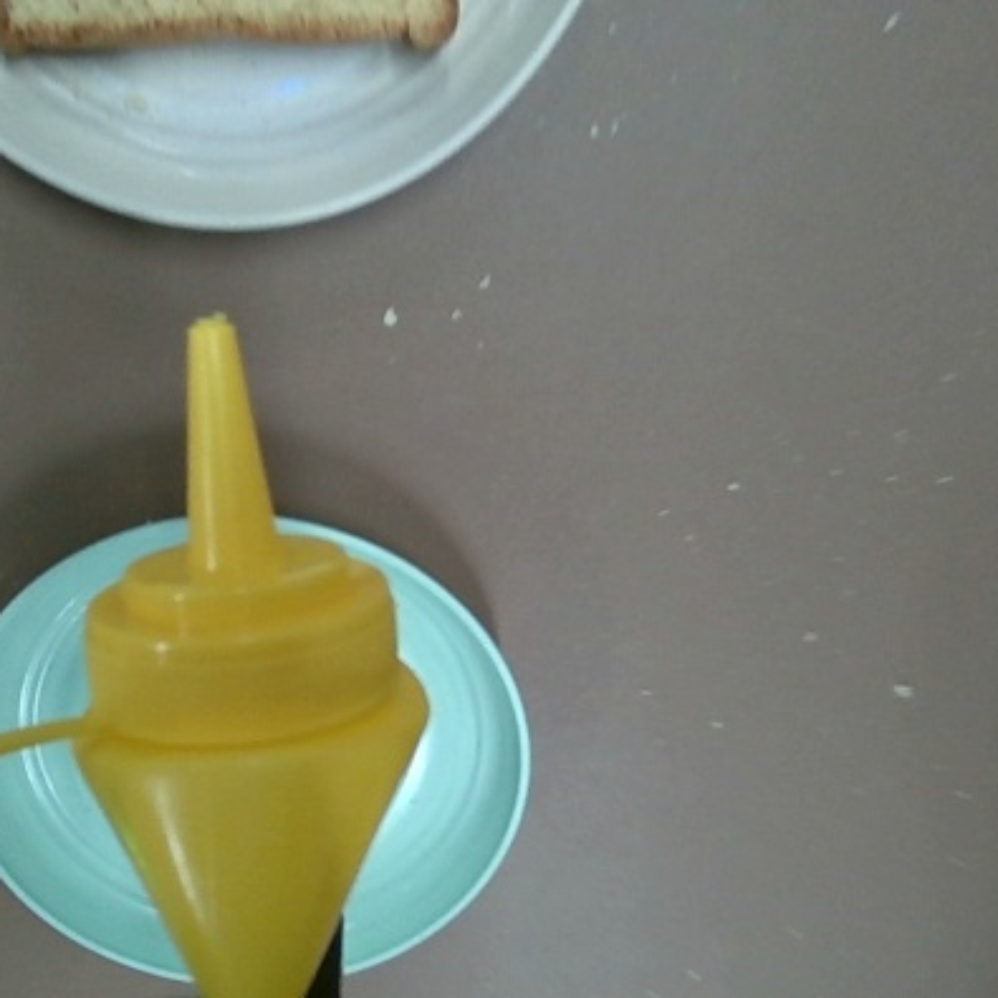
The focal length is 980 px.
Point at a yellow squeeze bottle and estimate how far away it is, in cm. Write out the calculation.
Pixel: (256, 721)
Edge pixels: (86, 718), (383, 811)
Size in pixels = sqrt((383 - 86)**2 + (811 - 718)**2) = 311 px
Real size ~ 3.8 cm
Distance from the camera = focal length * real size / size in pixels = 980 * 3.8 / 311 = 12.0 cm
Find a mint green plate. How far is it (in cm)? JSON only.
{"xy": [41, 832], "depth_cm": 35.9}
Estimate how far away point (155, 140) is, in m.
0.261
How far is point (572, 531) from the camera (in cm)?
33.0
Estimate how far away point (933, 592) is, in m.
0.348
